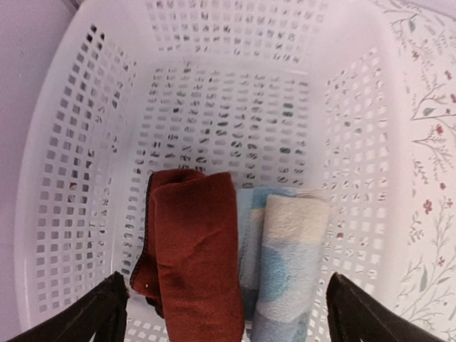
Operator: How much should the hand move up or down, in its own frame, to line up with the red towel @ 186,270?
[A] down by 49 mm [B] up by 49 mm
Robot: A
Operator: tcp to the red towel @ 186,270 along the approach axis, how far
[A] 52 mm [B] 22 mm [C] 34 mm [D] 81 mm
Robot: A
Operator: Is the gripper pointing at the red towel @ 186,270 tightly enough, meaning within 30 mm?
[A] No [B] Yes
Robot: A
